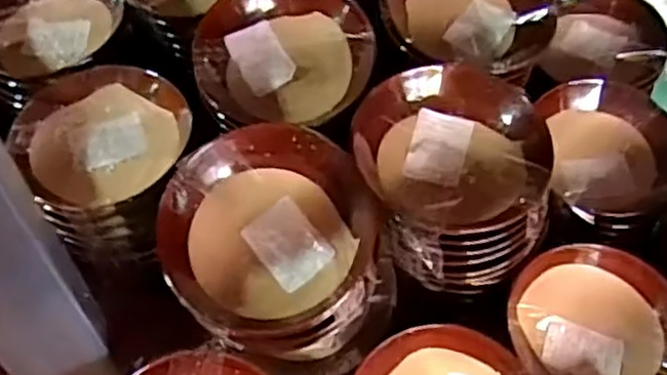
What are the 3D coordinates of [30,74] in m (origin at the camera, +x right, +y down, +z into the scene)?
(-0.313, -0.117, 0.736)

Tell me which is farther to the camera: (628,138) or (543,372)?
(628,138)

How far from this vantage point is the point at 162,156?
0.666 meters

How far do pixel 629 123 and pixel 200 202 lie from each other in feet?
1.482

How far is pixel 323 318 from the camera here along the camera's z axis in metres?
0.515

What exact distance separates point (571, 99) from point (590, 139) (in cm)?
4.9

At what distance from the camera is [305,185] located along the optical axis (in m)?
0.572

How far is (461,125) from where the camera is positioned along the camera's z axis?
0.628m

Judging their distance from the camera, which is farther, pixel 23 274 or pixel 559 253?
pixel 559 253

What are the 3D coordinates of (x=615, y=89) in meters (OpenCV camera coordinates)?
(0.307, -0.107, 0.778)

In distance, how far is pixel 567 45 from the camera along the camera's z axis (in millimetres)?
864

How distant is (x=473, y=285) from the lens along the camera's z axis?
2.199 ft

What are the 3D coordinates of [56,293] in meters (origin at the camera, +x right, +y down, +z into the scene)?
(-0.200, 0.077, 0.515)

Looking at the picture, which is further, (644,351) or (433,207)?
(644,351)

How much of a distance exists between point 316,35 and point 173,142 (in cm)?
16.8

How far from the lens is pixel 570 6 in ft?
2.764

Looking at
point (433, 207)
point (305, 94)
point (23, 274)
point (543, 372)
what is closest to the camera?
point (23, 274)

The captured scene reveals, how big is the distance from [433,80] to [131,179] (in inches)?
11.43

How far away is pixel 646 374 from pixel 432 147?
0.275 m

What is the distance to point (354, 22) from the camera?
66.0 centimetres

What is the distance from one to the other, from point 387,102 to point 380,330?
0.199 metres

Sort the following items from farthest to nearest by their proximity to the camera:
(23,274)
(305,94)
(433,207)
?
(305,94), (433,207), (23,274)

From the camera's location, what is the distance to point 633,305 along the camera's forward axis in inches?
25.56
